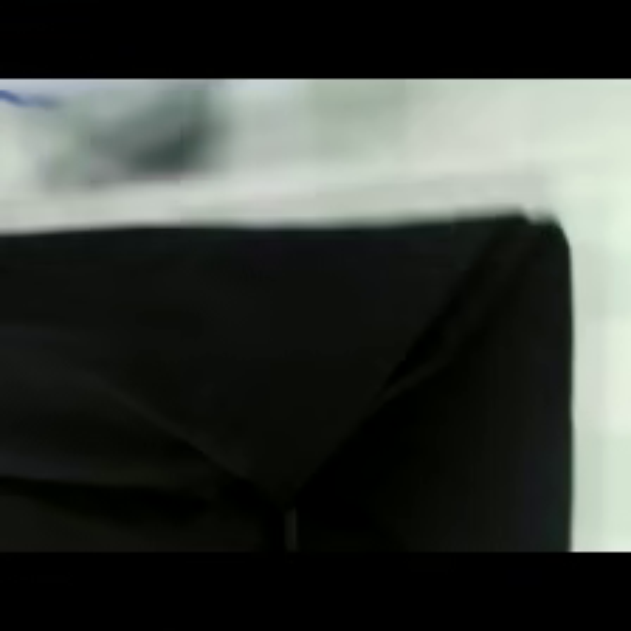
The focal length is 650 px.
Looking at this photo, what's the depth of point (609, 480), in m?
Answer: Approximately 0.233 metres
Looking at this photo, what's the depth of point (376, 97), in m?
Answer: Approximately 0.242 metres
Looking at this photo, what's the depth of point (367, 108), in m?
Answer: Approximately 0.245 metres
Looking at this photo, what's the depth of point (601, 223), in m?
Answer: Approximately 0.212 metres
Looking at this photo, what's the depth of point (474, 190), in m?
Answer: Approximately 0.231 metres
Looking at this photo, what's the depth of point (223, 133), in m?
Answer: Approximately 0.285 metres
